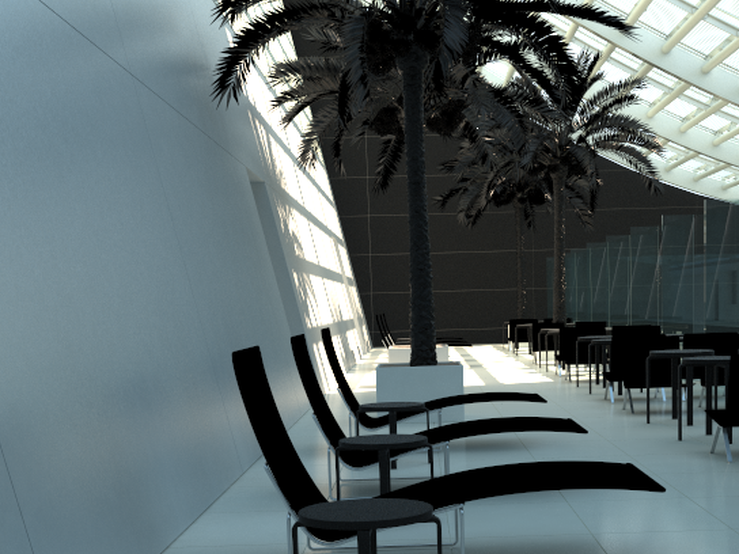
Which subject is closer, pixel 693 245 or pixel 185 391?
pixel 185 391

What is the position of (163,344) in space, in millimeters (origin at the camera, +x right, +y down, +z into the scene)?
(-1393, 466, 8166)

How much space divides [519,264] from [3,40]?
29.6 meters

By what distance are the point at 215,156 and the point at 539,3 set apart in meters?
4.10

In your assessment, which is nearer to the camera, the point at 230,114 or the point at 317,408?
the point at 317,408

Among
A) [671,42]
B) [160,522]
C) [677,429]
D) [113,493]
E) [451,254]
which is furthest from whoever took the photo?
[451,254]

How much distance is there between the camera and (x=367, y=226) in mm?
38812

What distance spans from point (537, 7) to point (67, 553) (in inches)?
412

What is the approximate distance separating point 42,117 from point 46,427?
2151 millimetres

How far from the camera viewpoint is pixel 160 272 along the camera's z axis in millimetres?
8756

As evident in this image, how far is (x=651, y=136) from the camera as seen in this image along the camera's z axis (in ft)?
88.6

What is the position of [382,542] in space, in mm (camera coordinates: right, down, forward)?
(68, 1511, 6646)

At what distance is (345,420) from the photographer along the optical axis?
46.3 ft

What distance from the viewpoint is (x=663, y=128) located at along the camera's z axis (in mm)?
31923

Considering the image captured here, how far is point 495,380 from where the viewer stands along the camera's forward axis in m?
20.4

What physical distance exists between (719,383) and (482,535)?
24.6ft

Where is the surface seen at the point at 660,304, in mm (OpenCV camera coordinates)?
(5328, 501, 21565)

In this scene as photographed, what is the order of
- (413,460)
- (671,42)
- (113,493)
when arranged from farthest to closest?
(671,42), (413,460), (113,493)

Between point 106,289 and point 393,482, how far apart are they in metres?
2.92

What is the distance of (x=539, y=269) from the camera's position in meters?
38.5

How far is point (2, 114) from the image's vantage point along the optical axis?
20.0 ft

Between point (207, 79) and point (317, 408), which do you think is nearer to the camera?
point (317, 408)

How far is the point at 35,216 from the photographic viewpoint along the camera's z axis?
20.1ft
